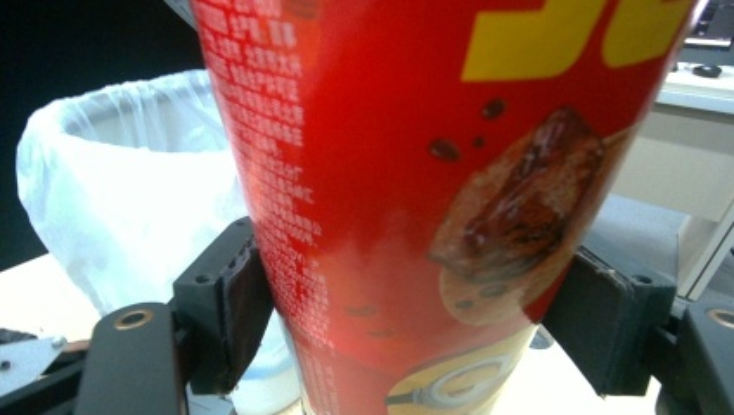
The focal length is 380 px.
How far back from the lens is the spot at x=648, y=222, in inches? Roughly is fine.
Estimated at 69 inches.

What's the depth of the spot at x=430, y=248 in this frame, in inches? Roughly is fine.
It's roughly 2 inches from the lens.

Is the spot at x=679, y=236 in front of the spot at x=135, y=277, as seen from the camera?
Nope

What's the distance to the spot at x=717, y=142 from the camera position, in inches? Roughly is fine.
Around 45 inches.

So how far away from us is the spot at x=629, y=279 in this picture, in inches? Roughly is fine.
I'd say 3 inches.

